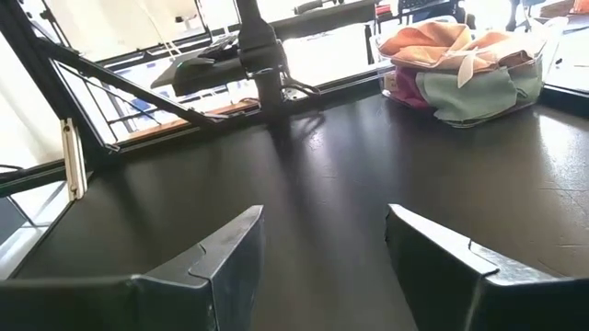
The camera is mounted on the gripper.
[INFO] lens-to-pixel (x=4, y=232) distance: 1.944 m
[INFO] pixel (x=15, y=316) / pixel (x=557, y=239) distance: 0.315 m
[INFO] estimated depth of pixel (x=556, y=119): 0.386 m
[INFO] pixel (x=329, y=312) depth (from camera): 0.225 m
[INFO] pixel (x=314, y=139) to pixel (x=556, y=119) straight line: 0.325 m
[INFO] pixel (x=571, y=86) distance from lens: 0.400 m
